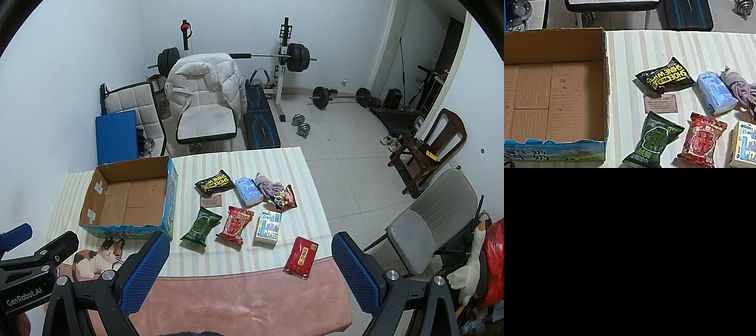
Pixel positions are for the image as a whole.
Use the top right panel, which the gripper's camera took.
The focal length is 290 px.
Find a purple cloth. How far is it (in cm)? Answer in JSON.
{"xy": [740, 86], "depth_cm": 60.4}
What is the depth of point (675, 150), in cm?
56.9
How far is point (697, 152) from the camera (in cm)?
53.9
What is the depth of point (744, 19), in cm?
174.2
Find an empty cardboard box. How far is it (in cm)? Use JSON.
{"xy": [525, 98], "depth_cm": 61.4}
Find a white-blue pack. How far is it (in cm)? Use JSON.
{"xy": [747, 146], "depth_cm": 52.8}
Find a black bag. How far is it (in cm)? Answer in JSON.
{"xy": [664, 75], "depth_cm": 62.7}
